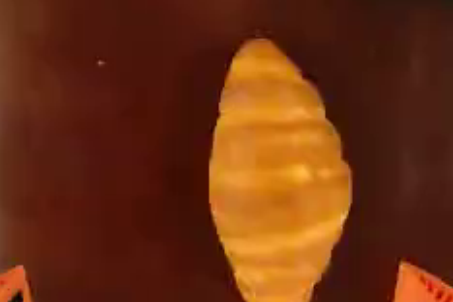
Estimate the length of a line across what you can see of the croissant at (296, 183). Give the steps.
Physical size ≈ 6.3 cm
Edges: (210, 183), (349, 183)
Size in the image = 349 - 210 = 139 px
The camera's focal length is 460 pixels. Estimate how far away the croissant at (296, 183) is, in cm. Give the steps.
Distance = focal length * physical size / size in the image = 460 * 6.3 / 139 = 20.8 cm
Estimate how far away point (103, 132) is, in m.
0.246
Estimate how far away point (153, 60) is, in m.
0.235
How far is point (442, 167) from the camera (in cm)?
23.5
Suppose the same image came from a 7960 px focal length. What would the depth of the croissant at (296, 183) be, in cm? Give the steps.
Distance = focal length * physical size / size in the image = 7960 * 6.3 / 139 = 360.8 cm
